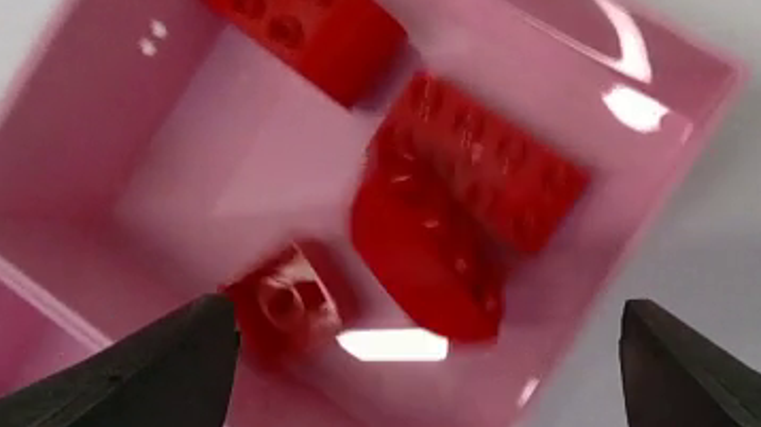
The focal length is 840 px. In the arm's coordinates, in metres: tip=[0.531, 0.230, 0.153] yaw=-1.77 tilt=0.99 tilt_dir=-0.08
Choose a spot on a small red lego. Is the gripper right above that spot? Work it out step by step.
Small red lego: pixel (294, 300)
Where the gripper would land: (502, 310)
Offset right in the image ≈ -0.068 m
Offset up in the image ≈ 0.003 m
Image right, in the arm's axes = (cos(yaw), sin(yaw)) = (cos(-1.77), sin(-1.77)) = (-0.198, -0.980)
Image up, in the arm's axes = (-sin(yaw), cos(yaw)) = (0.980, -0.198)
Move = offset right · image right + offset up · image up = -0.068 · (-0.198, -0.980) + 0.003 · (0.980, -0.198) = (0.016, 0.066) m
New position = tip + move = (0.531, 0.230) + (0.016, 0.066) = (0.547, 0.296) m
Length of the move = √(0.016² + 0.066²) = 0.068 m
Lined up (within 0.02 m)? 0.068 ≥ 0.02, so no
